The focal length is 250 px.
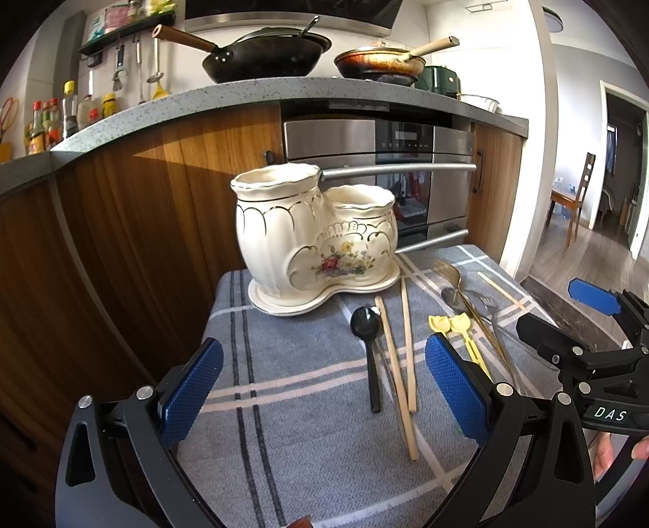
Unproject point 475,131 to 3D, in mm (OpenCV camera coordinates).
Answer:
(471, -426, 589)

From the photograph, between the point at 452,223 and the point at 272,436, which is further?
the point at 452,223

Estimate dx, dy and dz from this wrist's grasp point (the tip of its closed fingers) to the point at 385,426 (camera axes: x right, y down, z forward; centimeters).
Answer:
(4.8, 8.9, 3.3)

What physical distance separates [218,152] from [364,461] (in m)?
0.466

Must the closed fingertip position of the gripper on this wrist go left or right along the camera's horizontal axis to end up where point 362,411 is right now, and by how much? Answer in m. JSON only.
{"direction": "right", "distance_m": 0.031}

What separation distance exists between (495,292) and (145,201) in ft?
1.906

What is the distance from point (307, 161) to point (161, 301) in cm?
42.1

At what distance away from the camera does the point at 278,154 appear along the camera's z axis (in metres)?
0.424

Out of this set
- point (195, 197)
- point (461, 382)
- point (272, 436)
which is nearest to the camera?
point (461, 382)

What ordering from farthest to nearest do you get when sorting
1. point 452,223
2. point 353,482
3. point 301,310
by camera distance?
point 452,223, point 301,310, point 353,482

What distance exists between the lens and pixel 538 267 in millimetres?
1177

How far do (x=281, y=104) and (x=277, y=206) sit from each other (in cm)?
35.6

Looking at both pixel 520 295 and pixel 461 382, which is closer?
pixel 461 382

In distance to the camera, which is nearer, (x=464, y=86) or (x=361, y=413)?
(x=361, y=413)

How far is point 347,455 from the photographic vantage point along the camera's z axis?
0.145m

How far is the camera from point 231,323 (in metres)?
0.270

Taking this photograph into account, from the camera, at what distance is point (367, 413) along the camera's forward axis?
0.175 metres

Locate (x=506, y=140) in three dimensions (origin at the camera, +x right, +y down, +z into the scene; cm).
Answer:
(69.2, -48.8, 67.2)

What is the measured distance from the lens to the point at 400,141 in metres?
0.514

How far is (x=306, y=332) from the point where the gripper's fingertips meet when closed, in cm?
13.2

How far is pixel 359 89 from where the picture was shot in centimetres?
38.9

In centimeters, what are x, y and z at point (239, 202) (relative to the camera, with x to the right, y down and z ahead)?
(-7.8, -6.1, 21.4)

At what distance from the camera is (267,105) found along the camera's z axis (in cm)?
36.9

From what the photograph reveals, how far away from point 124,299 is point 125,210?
195 mm

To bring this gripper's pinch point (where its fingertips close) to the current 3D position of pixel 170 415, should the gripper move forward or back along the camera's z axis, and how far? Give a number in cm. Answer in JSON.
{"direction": "back", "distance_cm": 7.3}

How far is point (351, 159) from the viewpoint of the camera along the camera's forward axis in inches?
19.26

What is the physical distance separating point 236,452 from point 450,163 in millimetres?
769
